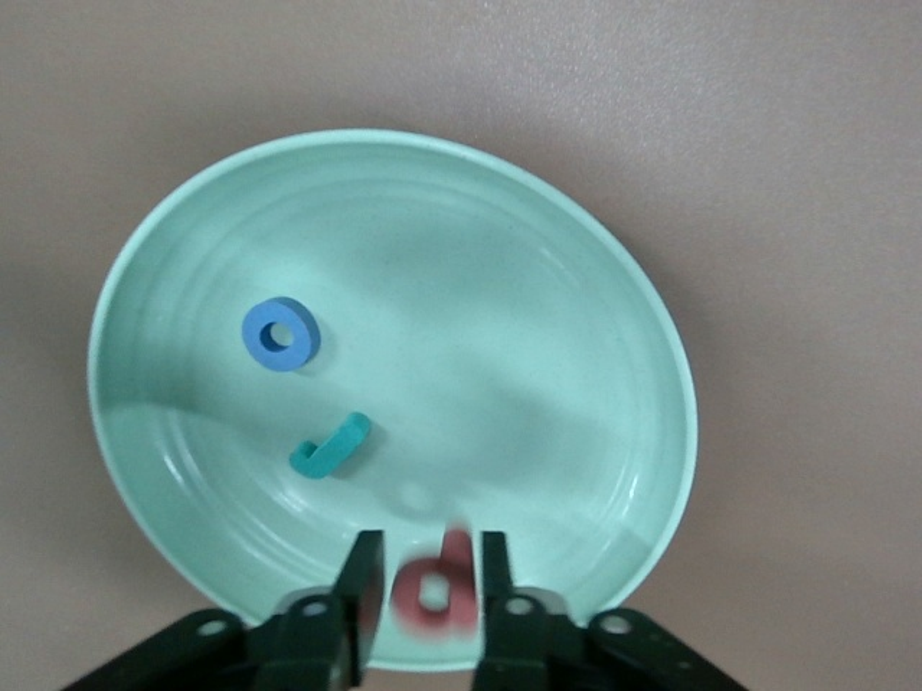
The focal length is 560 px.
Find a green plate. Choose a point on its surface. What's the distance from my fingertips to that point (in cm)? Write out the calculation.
Where the fingertips would meet: pixel (430, 562), depth: about 16.4 cm
Green plate: pixel (491, 275), depth: about 17.9 cm
Ahead = object depth - fingertip depth = 17.9 - 16.4 = 1.5 cm
Right of the fingertips: about 1.9 cm
Down from the fingertips: about -8.7 cm
Straight-line distance = sqrt(ahead^2 + right^2 + down^2) = sqrt(1.5^2 + 1.9^2 + (-8.7)^2) = 9.0 cm
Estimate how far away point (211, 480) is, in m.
0.214
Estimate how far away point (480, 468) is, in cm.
20.6
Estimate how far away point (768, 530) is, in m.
0.209
